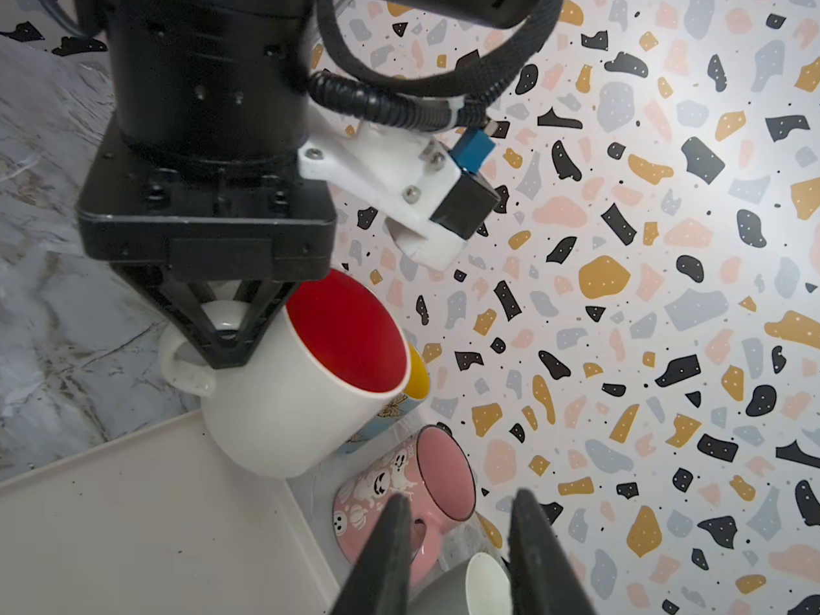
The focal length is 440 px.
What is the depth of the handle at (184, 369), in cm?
19.9
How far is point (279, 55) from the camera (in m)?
0.126
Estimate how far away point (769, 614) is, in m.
0.540
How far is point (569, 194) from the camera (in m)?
0.612
